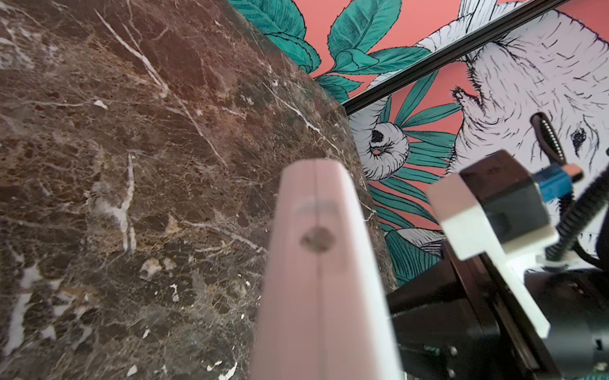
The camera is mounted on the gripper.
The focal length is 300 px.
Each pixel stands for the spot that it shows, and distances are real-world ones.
Prompt: Please give distance of pixel [153, 269] from pixel [123, 165]. Roughly is fine.
Response: about 3 inches

Prompt: the depth at pixel [209, 104]? Roughly is fine.
Response: about 13 inches

Prompt: Estimate the camera's range to pixel [488, 232]. Roughly is fine.
Response: about 5 inches

Prompt: Range to pixel [123, 165]? Roughly is fine.
Response: about 9 inches

Prompt: whether pixel [244, 237] is farther from the viewer than pixel [121, 301]
Yes or no?
Response: yes

Prompt: Looking at this photo, what's the depth of pixel [94, 100]? Roughly is fine.
Response: about 9 inches

Prompt: Determine the distance from pixel [209, 104] to pixel [244, 237]. Roughly is fine.
Response: about 6 inches

